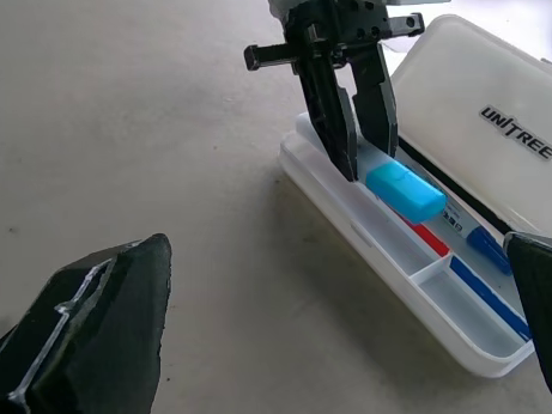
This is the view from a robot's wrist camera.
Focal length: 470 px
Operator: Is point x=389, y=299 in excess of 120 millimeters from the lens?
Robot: Yes.
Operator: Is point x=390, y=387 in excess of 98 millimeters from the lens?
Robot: Yes.
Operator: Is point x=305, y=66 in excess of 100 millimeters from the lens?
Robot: Yes.
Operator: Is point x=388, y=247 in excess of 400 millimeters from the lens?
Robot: No.
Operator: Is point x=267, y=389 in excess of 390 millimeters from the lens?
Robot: No.
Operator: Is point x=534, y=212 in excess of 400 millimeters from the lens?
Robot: No.
